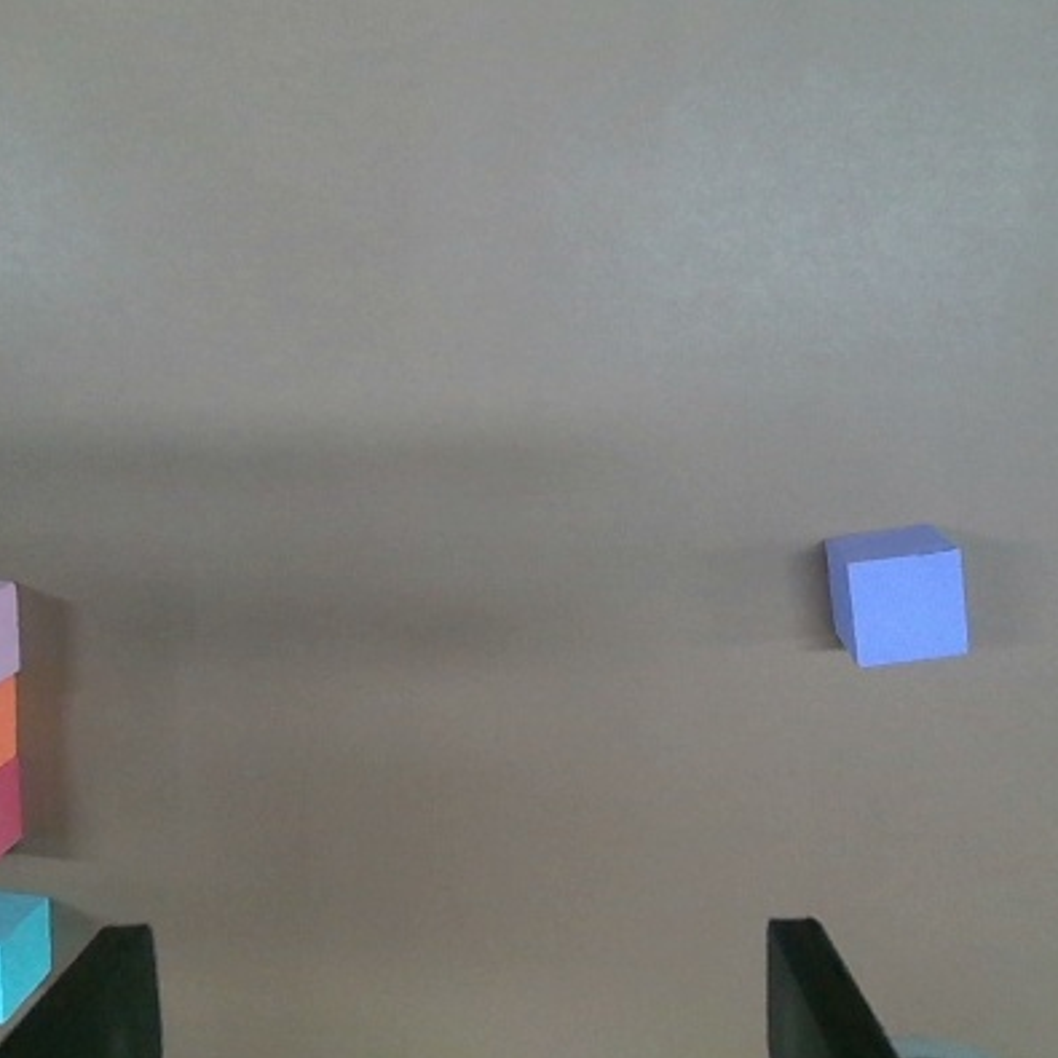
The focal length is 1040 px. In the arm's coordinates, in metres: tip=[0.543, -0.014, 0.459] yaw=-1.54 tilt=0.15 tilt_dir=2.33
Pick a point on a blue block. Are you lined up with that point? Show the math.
Blue block: pixel (898, 601)
Spot straight below the gripper: (594, 491)
Error right in the picture ≈ 0.164 m
Error up in the picture ≈ -0.049 m
Picture right, in the arm's axes = (cos(yaw), sin(yaw)) = (cos(-1.54), sin(-1.54)) = (0.031, -1.000)
Picture up, in the arm's axes = (-sin(yaw), cos(yaw)) = (1.000, 0.031)
Move = error right · picture right + error up · picture up = 0.164 · (0.031, -1.000) + (-0.049) · (1.000, 0.031) = (-0.044, -0.166) m
Target = tip + move = (0.543, -0.014) + (-0.044, -0.166) = (0.499, -0.180) m
Length of the move = √((-0.044)² + (-0.166)²) = 0.172 m
Lined up (within 0.02 m)? 0.172 ≥ 0.02, so no
